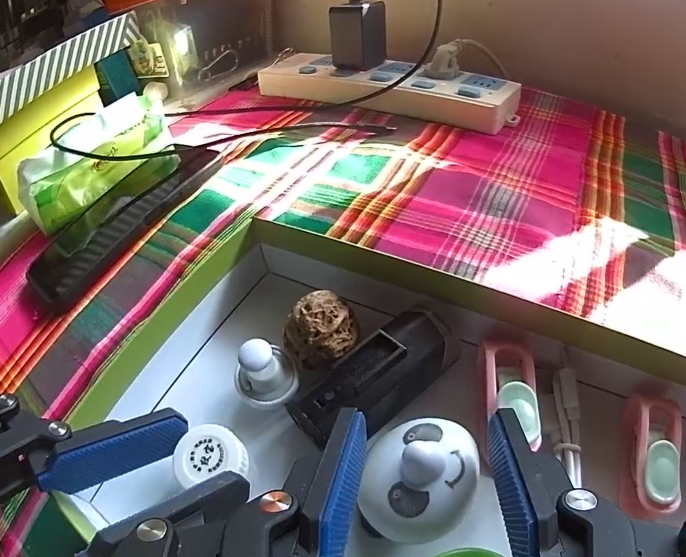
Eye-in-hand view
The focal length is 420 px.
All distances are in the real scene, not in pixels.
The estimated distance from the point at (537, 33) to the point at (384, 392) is 42.3 cm.
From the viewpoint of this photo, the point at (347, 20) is 33.2 cm away.
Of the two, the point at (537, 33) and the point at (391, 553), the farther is the point at (537, 33).
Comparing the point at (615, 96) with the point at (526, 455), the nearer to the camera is the point at (526, 455).
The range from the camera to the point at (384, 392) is 13.6 cm.
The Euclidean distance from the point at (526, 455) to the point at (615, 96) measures 43.0 cm.
